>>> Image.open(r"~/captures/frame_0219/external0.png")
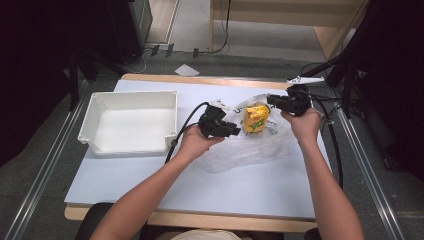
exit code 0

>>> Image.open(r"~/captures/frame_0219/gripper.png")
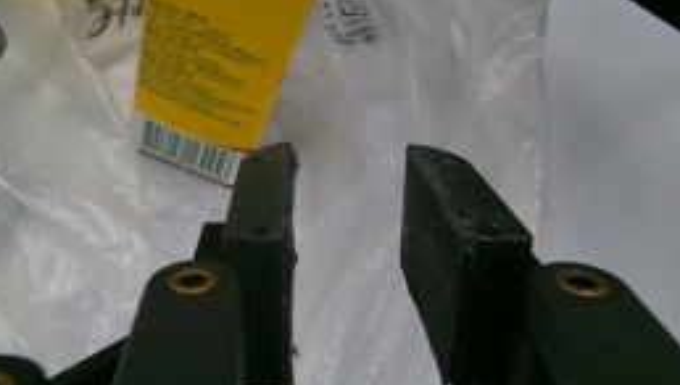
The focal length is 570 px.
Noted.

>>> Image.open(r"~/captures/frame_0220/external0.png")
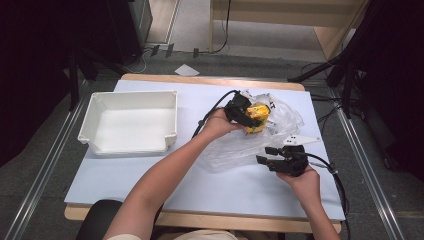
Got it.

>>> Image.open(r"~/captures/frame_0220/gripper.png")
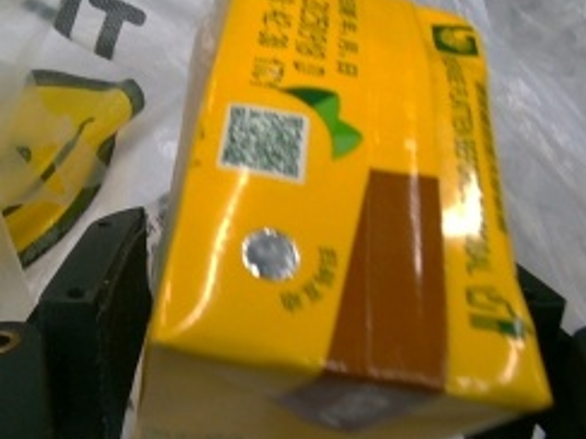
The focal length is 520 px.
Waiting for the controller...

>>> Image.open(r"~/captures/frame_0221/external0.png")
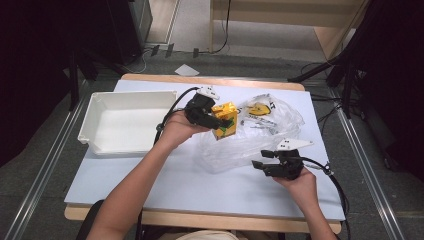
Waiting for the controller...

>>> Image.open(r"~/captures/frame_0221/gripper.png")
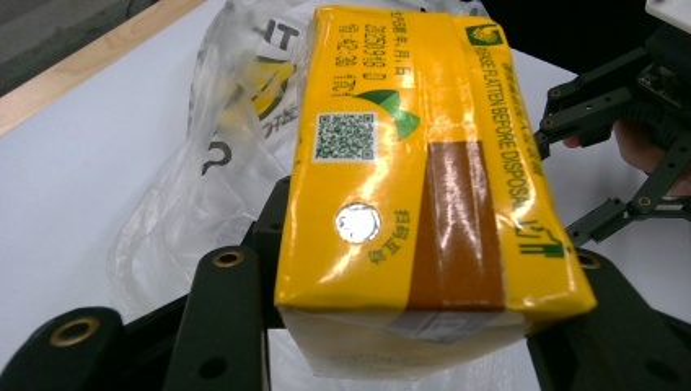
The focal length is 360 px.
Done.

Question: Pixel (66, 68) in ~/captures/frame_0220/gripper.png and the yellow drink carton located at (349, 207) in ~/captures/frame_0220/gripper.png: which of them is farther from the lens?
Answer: Pixel (66, 68) in ~/captures/frame_0220/gripper.png

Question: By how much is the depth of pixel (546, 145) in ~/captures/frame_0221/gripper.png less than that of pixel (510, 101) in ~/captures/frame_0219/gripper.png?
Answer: 44 mm

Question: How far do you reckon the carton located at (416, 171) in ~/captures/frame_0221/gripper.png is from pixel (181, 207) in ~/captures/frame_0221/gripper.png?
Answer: 172 mm

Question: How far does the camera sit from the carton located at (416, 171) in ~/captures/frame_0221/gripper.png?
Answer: 69 mm

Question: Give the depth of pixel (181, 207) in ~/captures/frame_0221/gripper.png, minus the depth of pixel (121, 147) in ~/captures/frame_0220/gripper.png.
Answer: 28 mm

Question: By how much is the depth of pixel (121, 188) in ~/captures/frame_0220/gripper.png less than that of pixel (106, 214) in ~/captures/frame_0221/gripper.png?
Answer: 67 mm

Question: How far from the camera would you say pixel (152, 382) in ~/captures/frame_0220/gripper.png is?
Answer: 50 mm

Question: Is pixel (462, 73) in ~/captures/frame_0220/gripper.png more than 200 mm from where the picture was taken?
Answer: No

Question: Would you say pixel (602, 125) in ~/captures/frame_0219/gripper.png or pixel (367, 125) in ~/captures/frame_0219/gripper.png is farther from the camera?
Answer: Pixel (602, 125) in ~/captures/frame_0219/gripper.png

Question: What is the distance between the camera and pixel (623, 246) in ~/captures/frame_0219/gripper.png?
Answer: 254 mm

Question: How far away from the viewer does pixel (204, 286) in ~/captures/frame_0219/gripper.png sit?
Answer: 71 mm

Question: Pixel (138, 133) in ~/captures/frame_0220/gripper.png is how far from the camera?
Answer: 177 mm

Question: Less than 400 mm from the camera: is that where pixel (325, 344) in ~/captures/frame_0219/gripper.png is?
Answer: Yes

